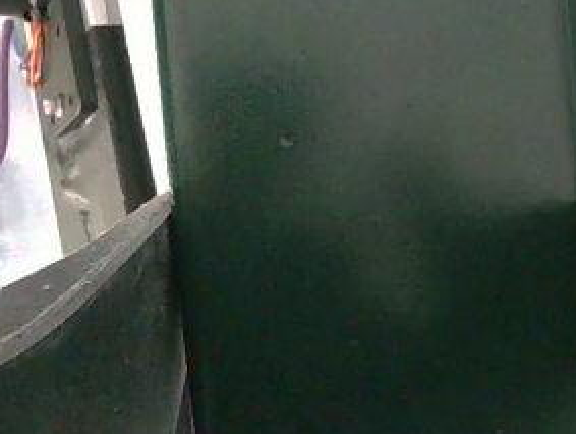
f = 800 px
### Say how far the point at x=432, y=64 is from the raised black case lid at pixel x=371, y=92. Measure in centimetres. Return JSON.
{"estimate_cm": 1.1}

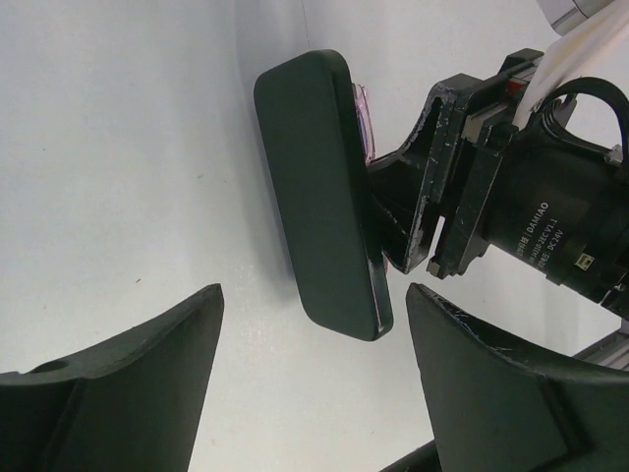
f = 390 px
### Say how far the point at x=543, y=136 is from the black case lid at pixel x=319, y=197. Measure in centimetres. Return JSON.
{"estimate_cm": 11.0}

